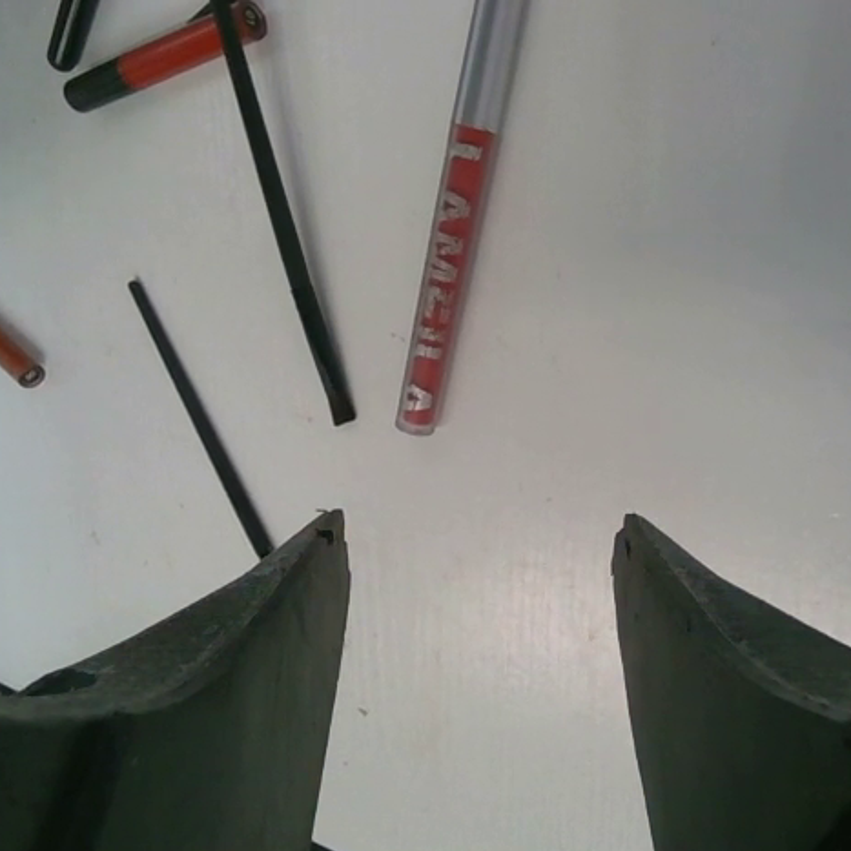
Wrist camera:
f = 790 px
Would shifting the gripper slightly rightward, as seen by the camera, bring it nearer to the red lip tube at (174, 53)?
No.
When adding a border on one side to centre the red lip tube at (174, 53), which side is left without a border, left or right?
Right.
